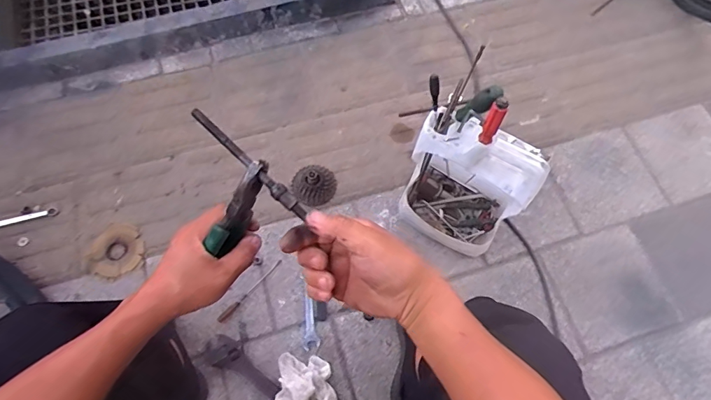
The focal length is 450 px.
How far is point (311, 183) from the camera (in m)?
1.07
